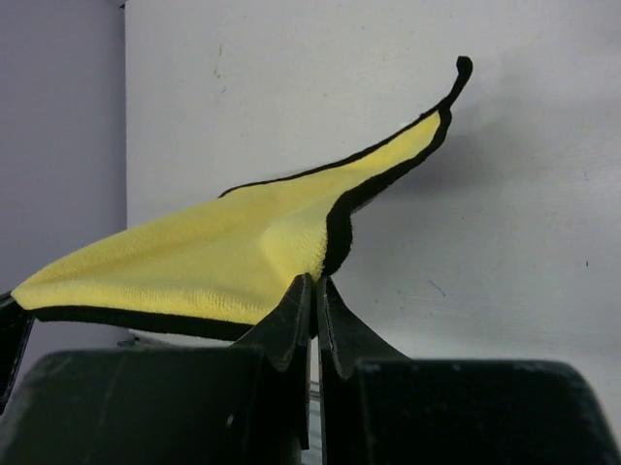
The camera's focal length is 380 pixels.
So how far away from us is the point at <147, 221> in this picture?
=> Maybe 74.9 cm.
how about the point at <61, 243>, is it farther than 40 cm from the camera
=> yes
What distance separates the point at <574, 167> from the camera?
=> I'd say 33.0 cm.
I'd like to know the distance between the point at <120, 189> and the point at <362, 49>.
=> Around 61.9 cm, point to point.
